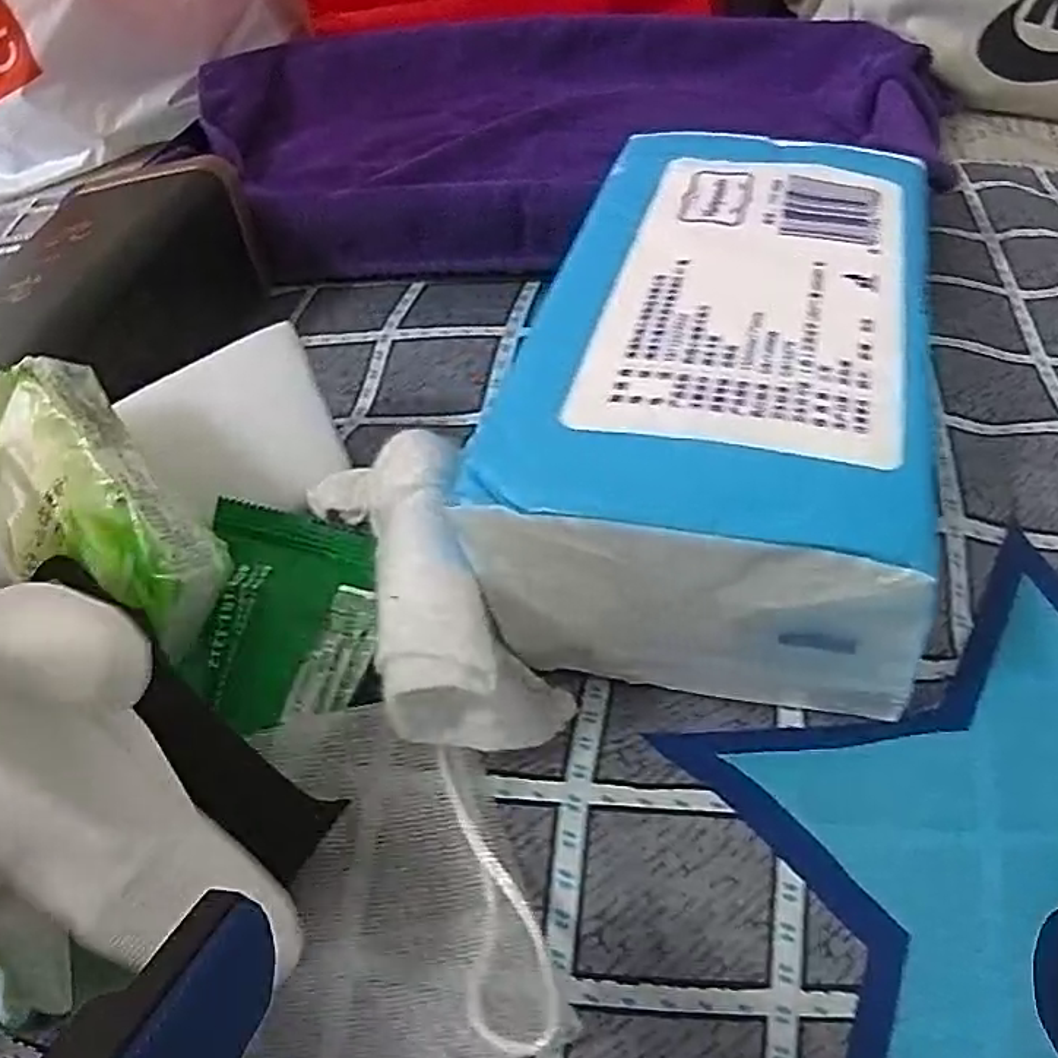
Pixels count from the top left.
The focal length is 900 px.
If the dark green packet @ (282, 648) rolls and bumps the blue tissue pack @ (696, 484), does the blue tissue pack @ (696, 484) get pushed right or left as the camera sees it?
right
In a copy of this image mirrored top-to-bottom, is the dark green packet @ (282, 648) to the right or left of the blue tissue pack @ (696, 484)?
left
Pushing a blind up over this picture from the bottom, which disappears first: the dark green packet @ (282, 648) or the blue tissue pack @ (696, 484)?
the dark green packet
